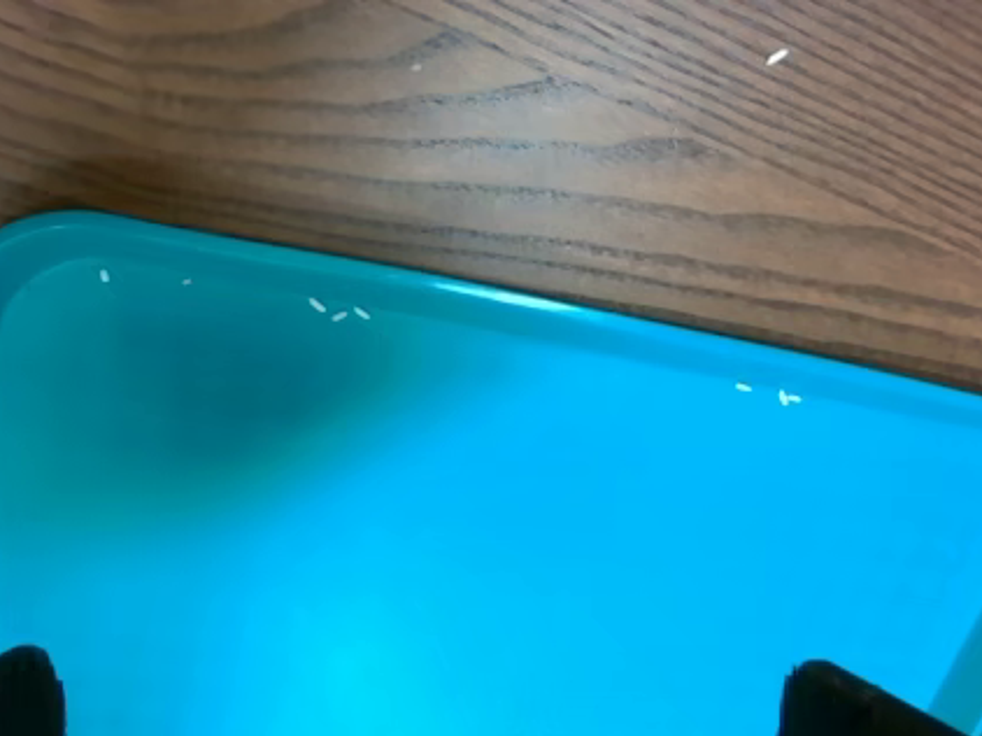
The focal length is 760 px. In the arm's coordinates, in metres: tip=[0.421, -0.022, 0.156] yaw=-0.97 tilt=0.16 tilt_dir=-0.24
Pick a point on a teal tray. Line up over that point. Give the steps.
Teal tray: pixel (429, 550)
Going straight down, the gripper lands at: (360, 357)
Gap right in the picture ≈ 0.023 m
Gap up in the picture ≈ -0.071 m
Picture right, in the arm's axes = (cos(yaw), sin(yaw)) = (cos(-0.97), sin(-0.97)) = (0.565, -0.825)
Picture up, in the arm's axes = (-sin(yaw), cos(yaw)) = (0.825, 0.565)
Move = gap right × picture right + gap up × picture up = 0.023 × (0.565, -0.825) + (-0.071) × (0.825, 0.565) = (-0.046, -0.059) m
New position = tip + move = (0.421, -0.022) + (-0.046, -0.059) = (0.375, -0.081) m
Distance to move = √((-0.046)² + (-0.059)²) = 0.075 m
Lined up before moving (within 0.02 m)? 0.075 ≥ 0.02, so no
